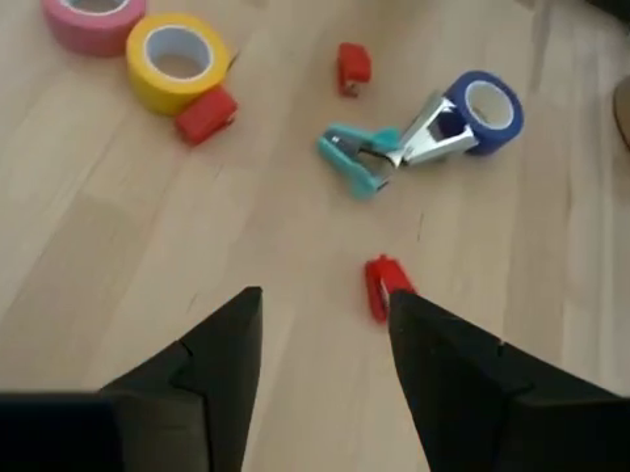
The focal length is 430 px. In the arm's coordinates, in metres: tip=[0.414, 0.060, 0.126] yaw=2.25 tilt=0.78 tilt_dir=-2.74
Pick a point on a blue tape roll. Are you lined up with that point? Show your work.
Blue tape roll: pixel (488, 104)
Going straight down, the gripper lands at: (243, 358)
Error right in the image ~ 0.175 m
Error up in the image ~ 0.189 m
Image right, in the arm's axes = (cos(yaw), sin(yaw)) = (cos(2.25), sin(2.25)) = (-0.628, 0.778)
Image up, in the arm's axes = (-sin(yaw), cos(yaw)) = (-0.778, -0.628)
Move = error right * image right + error up * image up = 0.175 * (-0.628, 0.778) + 0.189 * (-0.778, -0.628) = (-0.257, 0.017) m
Target = tip + move = (0.414, 0.060) + (-0.257, 0.017) = (0.157, 0.077) m
Distance to move = sqrt((-0.257)**2 + 0.017**2) = 0.258 m
Lined up (within 0.02 m)? 0.258 >= 0.02, so no
